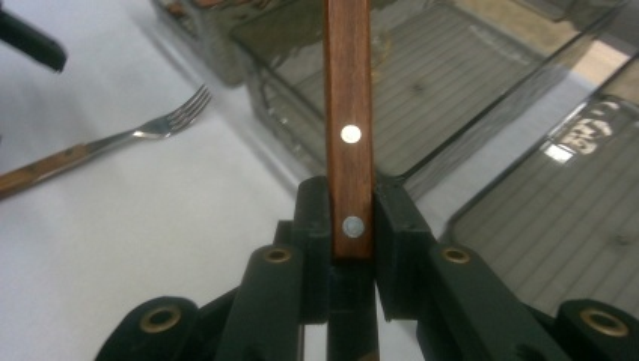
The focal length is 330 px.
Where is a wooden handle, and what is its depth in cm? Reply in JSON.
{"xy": [356, 72], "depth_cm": 8.6}
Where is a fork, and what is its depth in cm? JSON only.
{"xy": [172, 124], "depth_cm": 27.0}
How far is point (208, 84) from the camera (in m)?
0.297
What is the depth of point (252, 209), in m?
0.235
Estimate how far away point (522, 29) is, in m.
0.316
